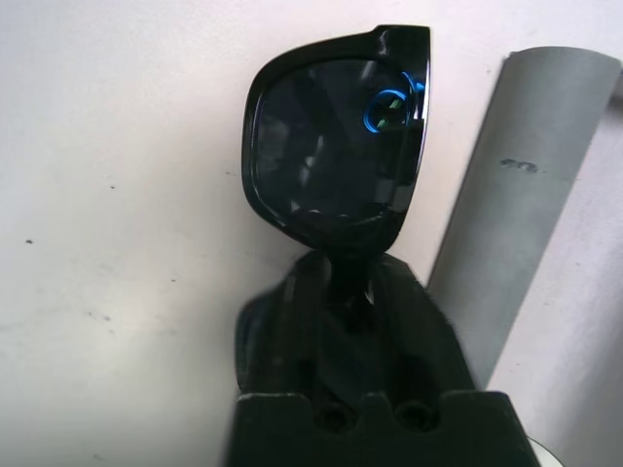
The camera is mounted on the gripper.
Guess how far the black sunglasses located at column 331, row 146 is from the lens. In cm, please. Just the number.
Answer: 11.2
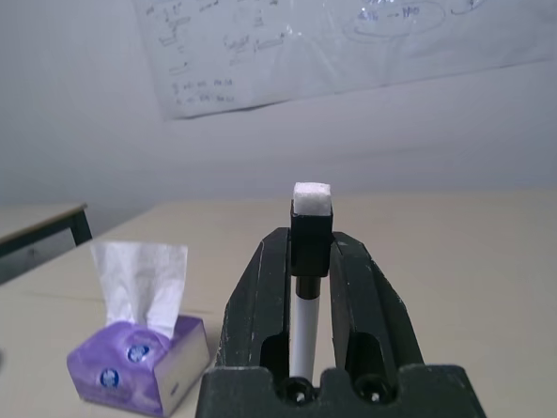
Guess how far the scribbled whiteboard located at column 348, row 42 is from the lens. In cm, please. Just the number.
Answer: 133.5
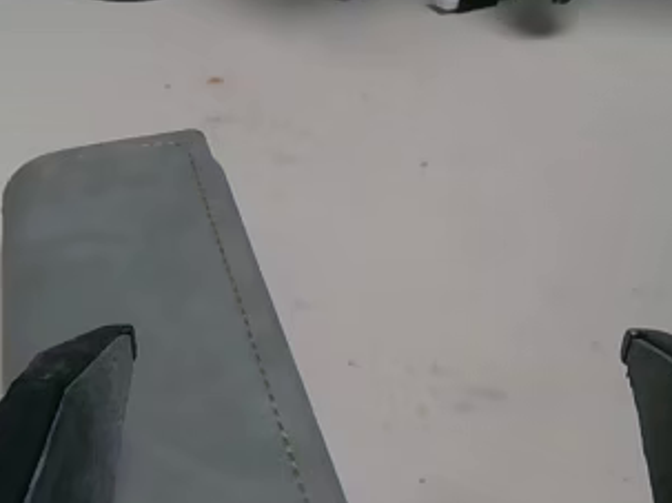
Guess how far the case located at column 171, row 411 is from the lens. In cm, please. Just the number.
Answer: 15.9
